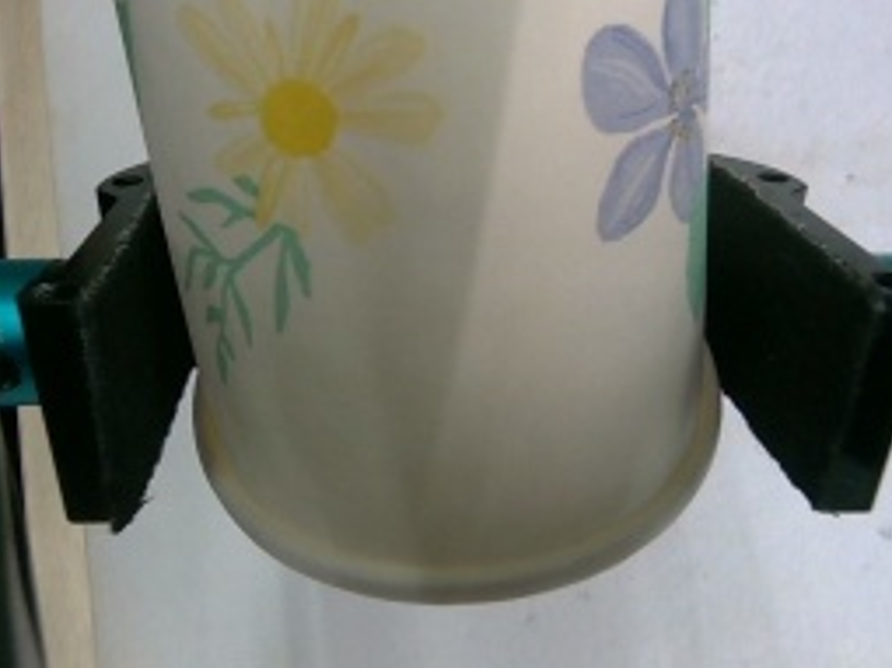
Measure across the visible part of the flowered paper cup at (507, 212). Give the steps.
Real span ≈ 5.8 cm
Endpoints: (163, 216), (705, 210)
Span in pixels = √((705 - 163)² + (216 - 210)²) = 542 px
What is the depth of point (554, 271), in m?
0.072
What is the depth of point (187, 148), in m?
0.074
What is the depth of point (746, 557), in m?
0.185
